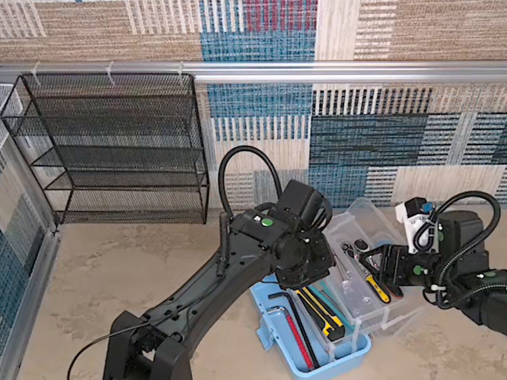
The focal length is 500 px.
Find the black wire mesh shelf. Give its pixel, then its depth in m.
(106, 148), 1.126 m
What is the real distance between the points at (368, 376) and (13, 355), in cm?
72.0
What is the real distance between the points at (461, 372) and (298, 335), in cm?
31.9
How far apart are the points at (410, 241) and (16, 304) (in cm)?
85.7
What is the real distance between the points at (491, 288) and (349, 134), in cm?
56.6
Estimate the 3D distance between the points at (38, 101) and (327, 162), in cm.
61.5
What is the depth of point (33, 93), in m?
0.964
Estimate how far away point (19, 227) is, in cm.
114.3
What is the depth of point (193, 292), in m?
0.595
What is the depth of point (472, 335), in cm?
102.1
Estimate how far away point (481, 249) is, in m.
0.725
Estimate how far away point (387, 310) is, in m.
0.873
